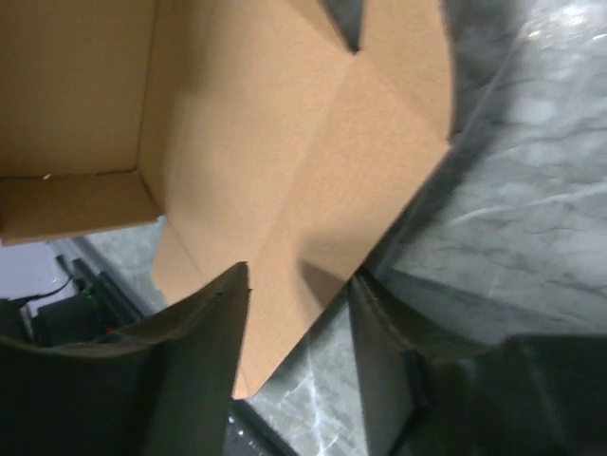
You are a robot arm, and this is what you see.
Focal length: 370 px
**Question:** For this image, determine the depth of the point at (58, 162). In millimeters, please. Number only.
**Answer:** 231

**Question:** Please tell me the depth of the point at (325, 41) as seen from the camera. In millimeters, please. Number only.
**Answer:** 130

**Question:** How far from the camera would you say the point at (398, 29) is (millimeters)? Number only.
**Answer:** 107

**Question:** depth of the point at (123, 174)
In millimeters, please. Number only.
**Answer:** 264

**Question:** Ranking the point at (139, 116) and the point at (344, 335) by distance from the camera, which comes out farther?
**Answer:** point at (139, 116)

**Question:** How far off is the point at (344, 335) from the point at (123, 174) (millimeters)? Number only.
**Answer:** 197

